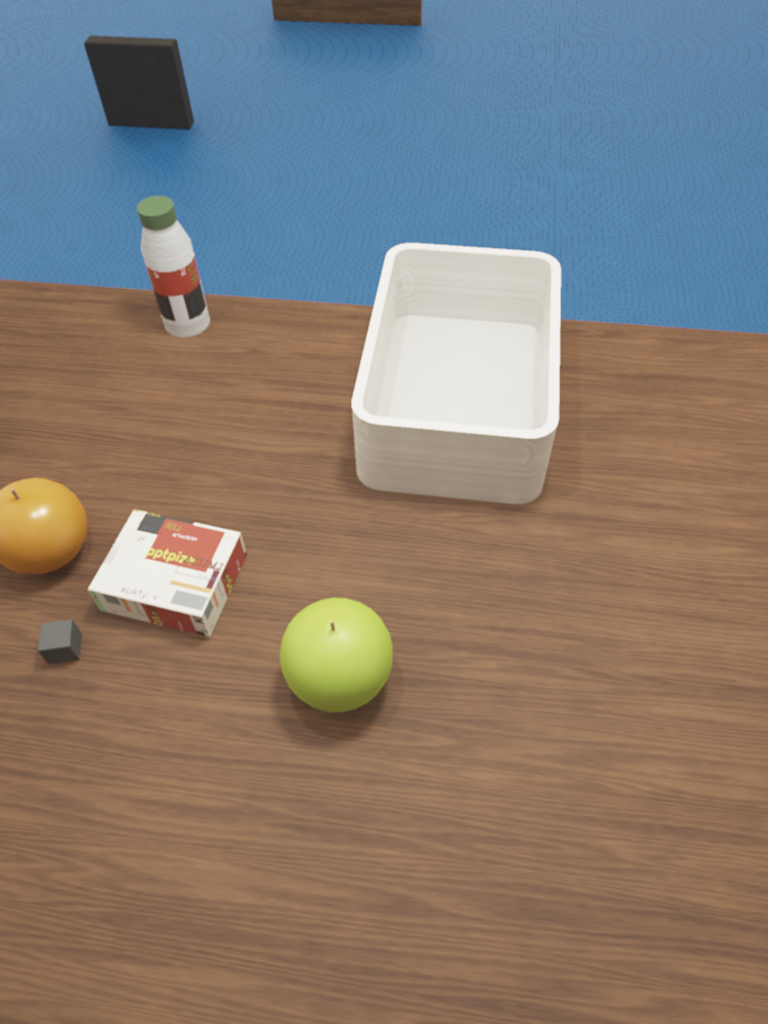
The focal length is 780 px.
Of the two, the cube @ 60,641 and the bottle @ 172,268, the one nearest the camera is the cube.
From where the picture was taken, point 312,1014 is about 40.7 centimeters away.
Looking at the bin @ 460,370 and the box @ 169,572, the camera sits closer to the box.
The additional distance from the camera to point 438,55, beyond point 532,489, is 251.1 centimeters.
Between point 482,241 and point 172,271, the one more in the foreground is point 172,271.
